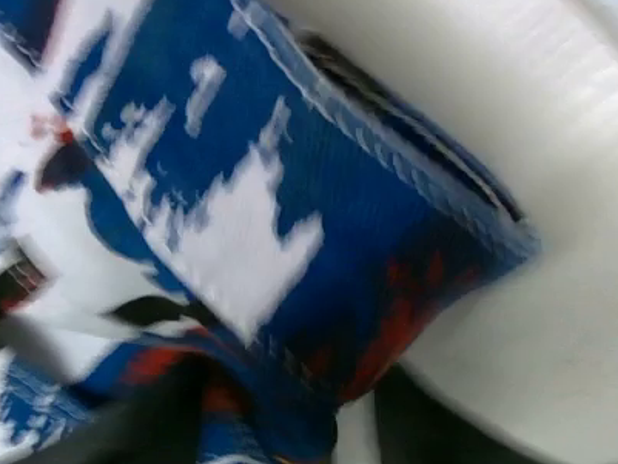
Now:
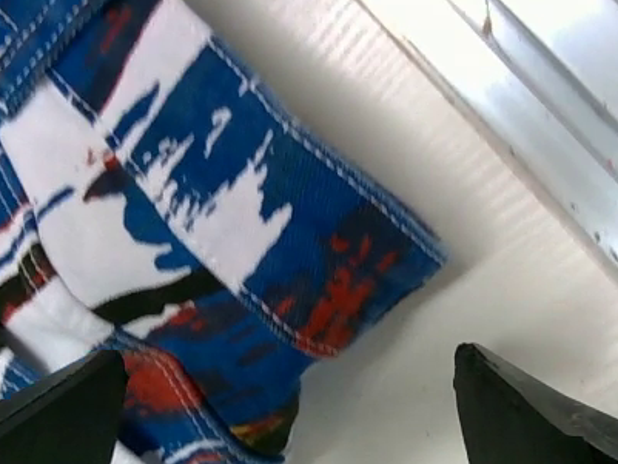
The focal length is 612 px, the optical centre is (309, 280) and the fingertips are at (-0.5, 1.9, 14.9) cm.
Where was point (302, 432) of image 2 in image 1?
[343, 443]
